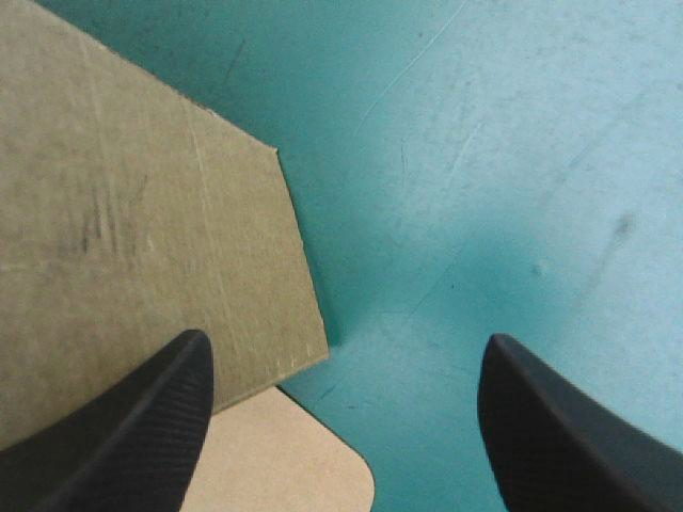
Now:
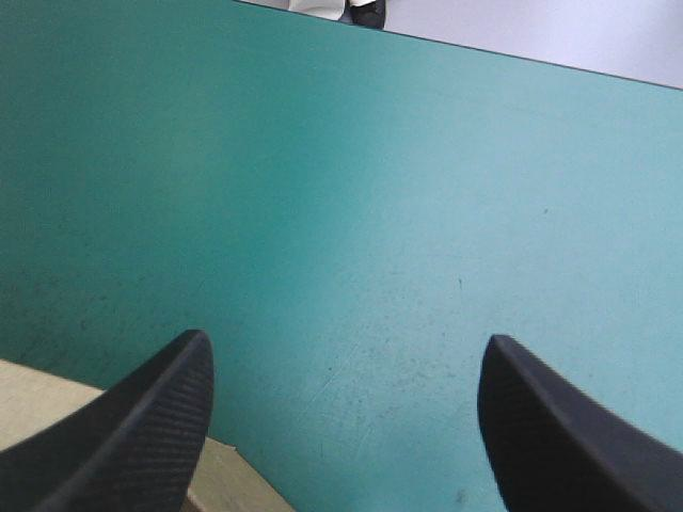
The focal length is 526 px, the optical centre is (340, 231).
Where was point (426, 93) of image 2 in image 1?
out of view
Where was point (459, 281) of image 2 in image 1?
out of view
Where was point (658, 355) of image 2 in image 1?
out of view
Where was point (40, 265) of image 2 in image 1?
out of view
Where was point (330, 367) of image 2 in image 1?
[422, 28]
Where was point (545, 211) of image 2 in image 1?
out of view
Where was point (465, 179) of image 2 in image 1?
out of view
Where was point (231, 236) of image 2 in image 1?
out of view
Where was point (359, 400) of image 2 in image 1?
[467, 80]
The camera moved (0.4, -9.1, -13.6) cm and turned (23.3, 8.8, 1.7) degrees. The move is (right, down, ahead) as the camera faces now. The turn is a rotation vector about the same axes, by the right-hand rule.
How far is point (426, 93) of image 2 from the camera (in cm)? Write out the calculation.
In image 1: out of view, so can't triangulate
Depth by eye ≈ 46.4 cm
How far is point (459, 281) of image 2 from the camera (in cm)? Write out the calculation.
In image 1: out of view, so can't triangulate
Depth by eye ≈ 40.1 cm
